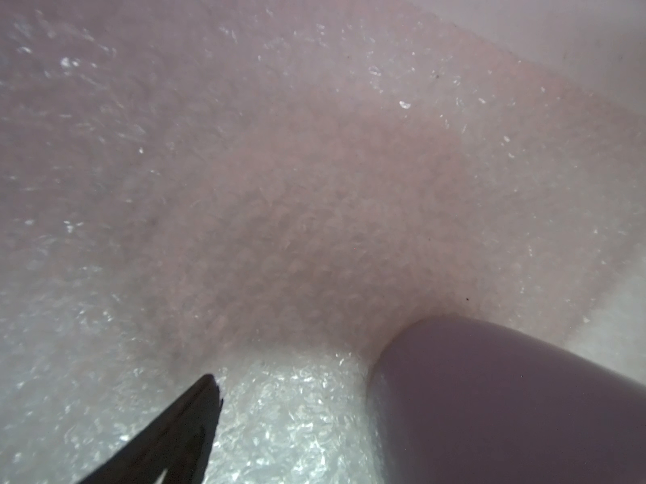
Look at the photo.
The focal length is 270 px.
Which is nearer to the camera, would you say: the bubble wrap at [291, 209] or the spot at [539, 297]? The bubble wrap at [291, 209].
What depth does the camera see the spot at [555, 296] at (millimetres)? Roughly 135 millimetres.
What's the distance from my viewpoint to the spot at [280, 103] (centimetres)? Roughly 10.9 centimetres.
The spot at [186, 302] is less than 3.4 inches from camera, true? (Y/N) N.
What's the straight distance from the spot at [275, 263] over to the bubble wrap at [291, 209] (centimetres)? Roughly 2.2 centimetres.
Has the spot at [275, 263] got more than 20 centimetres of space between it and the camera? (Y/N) N.
